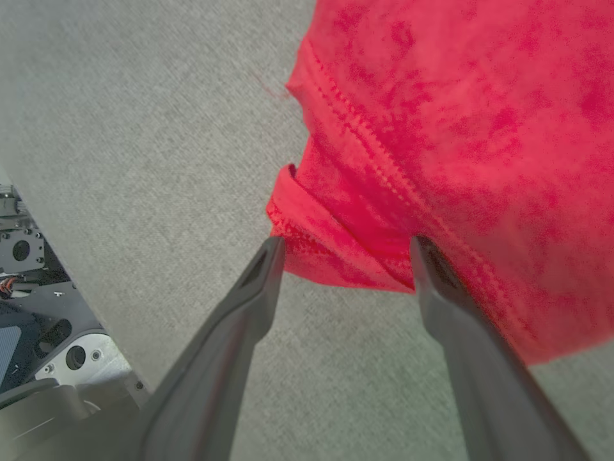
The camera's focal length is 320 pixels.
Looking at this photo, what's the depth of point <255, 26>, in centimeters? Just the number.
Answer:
13.2
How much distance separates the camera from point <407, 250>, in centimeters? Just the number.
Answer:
10.7
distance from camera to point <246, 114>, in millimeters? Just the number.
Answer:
131
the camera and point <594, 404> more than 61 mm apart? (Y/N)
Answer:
Y.
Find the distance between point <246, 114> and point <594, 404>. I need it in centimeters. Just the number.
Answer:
16.8
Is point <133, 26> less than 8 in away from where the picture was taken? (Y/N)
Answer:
Y.
